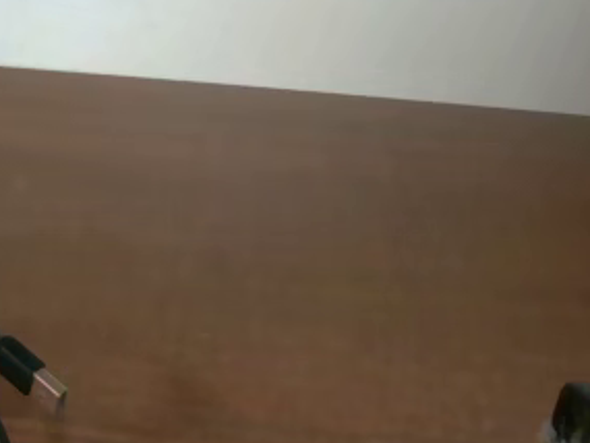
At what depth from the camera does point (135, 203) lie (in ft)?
1.443

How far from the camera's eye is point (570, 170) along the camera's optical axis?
0.555 metres

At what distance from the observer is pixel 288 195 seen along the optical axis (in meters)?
0.471

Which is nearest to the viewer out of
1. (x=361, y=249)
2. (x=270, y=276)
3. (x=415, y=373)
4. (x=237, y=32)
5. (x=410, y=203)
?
(x=415, y=373)

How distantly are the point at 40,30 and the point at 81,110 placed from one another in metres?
0.104

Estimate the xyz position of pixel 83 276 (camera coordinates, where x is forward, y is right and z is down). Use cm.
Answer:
(37.3, -12.0, 3.1)

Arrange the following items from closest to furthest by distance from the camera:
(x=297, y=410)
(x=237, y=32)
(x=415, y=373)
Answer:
(x=297, y=410) → (x=415, y=373) → (x=237, y=32)

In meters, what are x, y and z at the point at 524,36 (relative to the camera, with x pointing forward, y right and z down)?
(0.601, 0.201, -0.164)

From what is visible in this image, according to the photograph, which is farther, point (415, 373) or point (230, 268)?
point (230, 268)

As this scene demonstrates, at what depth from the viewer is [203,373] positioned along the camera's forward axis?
1.070 ft

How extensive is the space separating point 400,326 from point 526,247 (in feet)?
0.425

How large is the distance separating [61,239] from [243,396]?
0.158 meters

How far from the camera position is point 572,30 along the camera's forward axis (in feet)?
1.969

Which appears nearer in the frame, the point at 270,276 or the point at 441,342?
the point at 441,342

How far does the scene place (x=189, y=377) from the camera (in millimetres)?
322

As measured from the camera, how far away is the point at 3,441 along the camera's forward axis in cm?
27.1

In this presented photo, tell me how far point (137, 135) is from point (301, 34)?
17.9 centimetres

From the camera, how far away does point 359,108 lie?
0.607 m

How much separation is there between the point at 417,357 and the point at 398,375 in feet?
0.060

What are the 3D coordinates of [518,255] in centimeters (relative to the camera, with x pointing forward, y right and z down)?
(44.4, 14.0, 2.1)

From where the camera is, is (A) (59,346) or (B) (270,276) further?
(B) (270,276)

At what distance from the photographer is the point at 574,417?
96mm

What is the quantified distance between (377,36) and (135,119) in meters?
0.227
